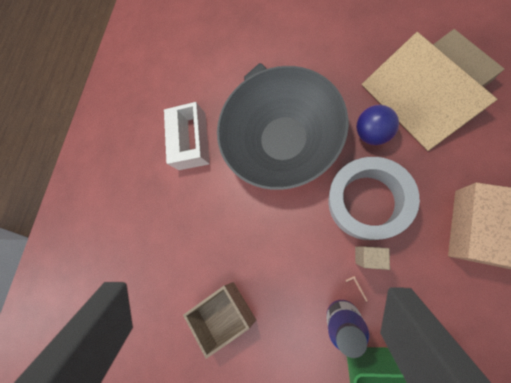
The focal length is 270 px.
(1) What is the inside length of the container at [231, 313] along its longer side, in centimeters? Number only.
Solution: 6.7
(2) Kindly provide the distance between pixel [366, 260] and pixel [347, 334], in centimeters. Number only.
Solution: 8.2
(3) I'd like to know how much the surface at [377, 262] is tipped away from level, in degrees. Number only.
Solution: 0
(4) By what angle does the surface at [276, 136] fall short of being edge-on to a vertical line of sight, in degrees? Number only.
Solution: 90
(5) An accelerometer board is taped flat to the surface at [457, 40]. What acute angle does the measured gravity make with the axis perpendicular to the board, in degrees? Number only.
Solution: 0
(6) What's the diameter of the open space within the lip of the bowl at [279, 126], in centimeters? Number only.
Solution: 18.7
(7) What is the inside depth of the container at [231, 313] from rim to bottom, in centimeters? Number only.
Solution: 4.1
